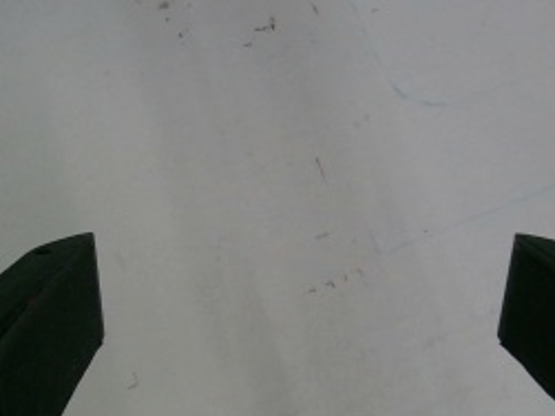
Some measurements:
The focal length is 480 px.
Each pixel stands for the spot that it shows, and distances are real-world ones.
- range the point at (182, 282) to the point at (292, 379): 78 millimetres.
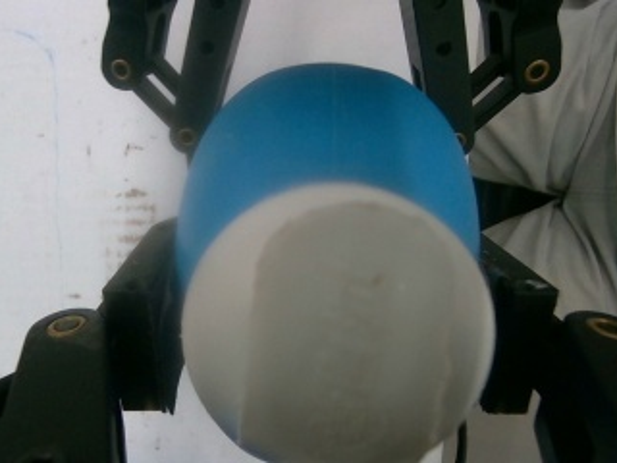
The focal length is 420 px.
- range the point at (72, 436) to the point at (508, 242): 486 millimetres.
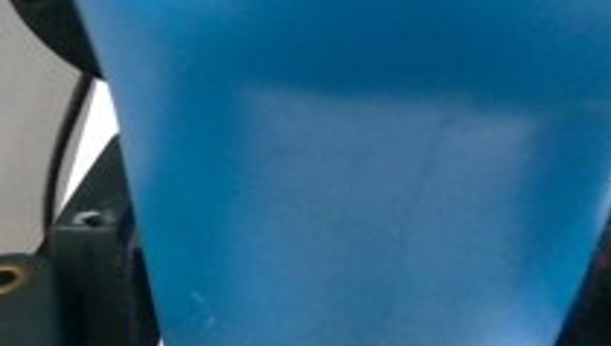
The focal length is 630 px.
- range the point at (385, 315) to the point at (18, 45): 1470 millimetres.
